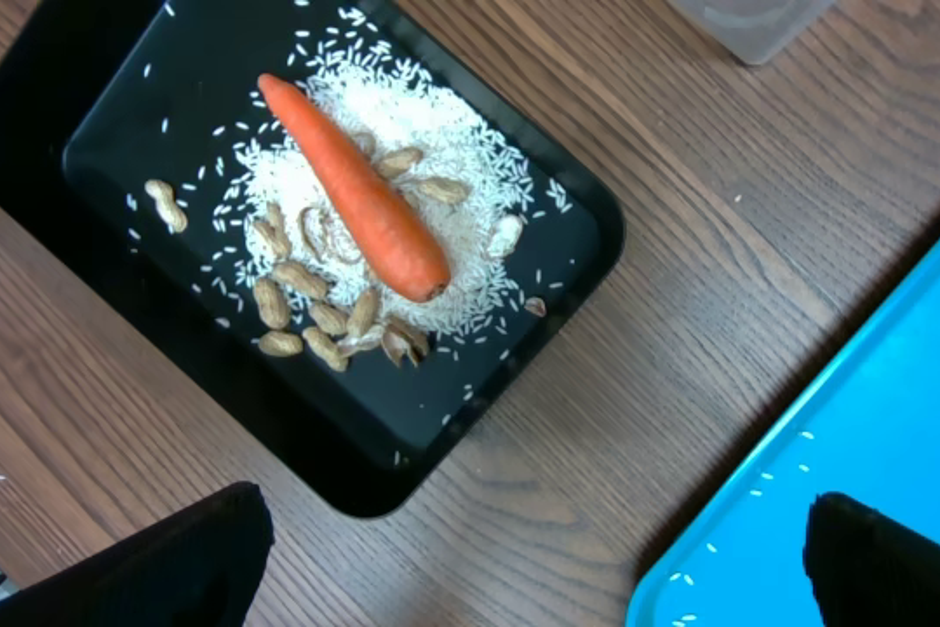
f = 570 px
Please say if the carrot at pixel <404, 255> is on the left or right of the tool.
left

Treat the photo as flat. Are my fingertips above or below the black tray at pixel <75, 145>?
below

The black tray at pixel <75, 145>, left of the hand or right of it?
left

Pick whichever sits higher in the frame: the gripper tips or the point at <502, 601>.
the gripper tips

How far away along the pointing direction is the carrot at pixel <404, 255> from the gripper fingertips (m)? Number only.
0.153

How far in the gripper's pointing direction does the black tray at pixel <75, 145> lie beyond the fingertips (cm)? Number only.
22.6

